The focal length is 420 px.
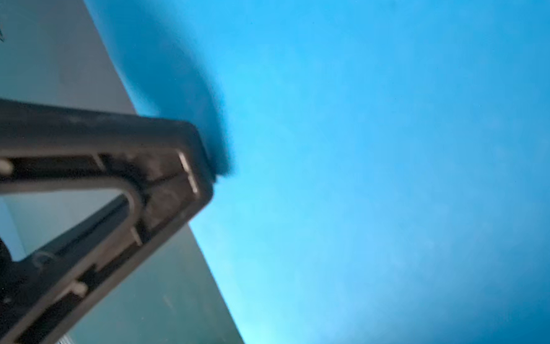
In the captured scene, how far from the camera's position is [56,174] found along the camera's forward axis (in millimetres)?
68

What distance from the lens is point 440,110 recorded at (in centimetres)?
4.8

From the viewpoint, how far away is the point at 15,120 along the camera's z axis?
0.065m

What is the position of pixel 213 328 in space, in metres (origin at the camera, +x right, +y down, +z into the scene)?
(-0.019, 0.045, 0.126)

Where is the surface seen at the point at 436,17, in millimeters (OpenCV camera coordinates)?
(17, -15, 45)

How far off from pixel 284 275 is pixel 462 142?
0.048 meters

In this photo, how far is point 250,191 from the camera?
0.083 metres

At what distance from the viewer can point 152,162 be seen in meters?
0.075

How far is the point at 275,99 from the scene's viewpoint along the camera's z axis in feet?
0.218

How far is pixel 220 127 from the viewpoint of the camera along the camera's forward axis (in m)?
0.083

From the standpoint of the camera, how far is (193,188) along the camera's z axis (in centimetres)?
8.0

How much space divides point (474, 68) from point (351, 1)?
1.6 centimetres

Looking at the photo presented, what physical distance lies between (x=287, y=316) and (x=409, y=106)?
55mm

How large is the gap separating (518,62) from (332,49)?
0.022 metres

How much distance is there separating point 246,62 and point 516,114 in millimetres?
40

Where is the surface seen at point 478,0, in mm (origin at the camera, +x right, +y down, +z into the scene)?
(21, -16, 43)

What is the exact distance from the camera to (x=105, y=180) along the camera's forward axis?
0.229 feet
